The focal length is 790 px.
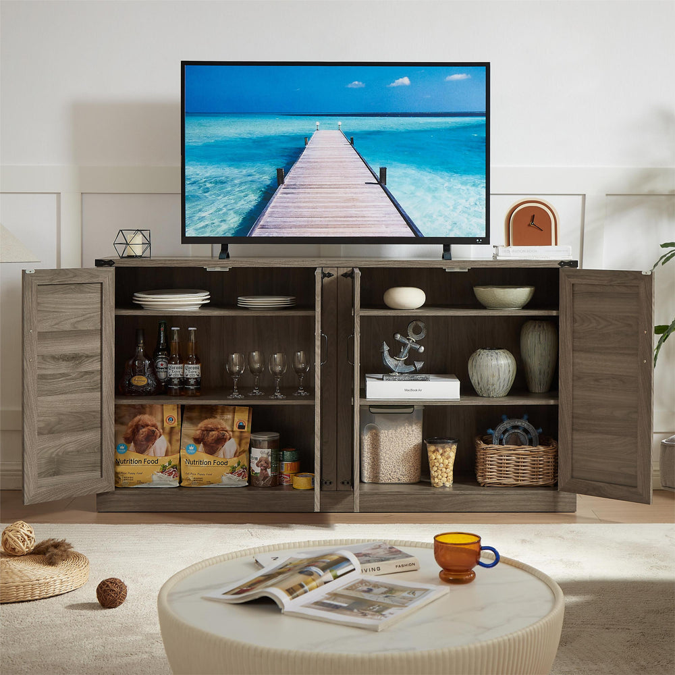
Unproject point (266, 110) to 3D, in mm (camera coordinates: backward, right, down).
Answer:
(-3373, -300, -967)

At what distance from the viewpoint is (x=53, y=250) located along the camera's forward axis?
143 inches

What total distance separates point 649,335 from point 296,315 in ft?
4.55

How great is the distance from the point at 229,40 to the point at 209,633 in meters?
2.92

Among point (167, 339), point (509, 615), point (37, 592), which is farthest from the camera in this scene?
point (167, 339)

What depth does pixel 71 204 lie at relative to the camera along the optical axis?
3.60 m

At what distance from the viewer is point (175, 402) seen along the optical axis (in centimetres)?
324

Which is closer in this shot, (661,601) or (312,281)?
(661,601)

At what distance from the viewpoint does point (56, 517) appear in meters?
3.24

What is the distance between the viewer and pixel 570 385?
10.5 ft

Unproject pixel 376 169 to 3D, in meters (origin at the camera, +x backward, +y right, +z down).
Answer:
(-3.43, 0.17, -0.73)

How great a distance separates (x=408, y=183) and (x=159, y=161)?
114 centimetres

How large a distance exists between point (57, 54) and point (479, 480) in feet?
8.74

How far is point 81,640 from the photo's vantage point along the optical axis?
82.0 inches

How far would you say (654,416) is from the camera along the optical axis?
3.80 m

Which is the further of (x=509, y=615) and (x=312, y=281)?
(x=312, y=281)

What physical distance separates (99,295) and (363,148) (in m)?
1.27

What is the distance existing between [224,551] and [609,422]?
1572 millimetres

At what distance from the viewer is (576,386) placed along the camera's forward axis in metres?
3.20

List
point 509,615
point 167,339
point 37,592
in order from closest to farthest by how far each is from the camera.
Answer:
point 509,615 → point 37,592 → point 167,339

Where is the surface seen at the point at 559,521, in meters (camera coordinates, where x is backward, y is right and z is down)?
(-3.21, 0.90, 0.75)

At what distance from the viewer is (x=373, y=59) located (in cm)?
360

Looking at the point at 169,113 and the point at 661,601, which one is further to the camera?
the point at 169,113
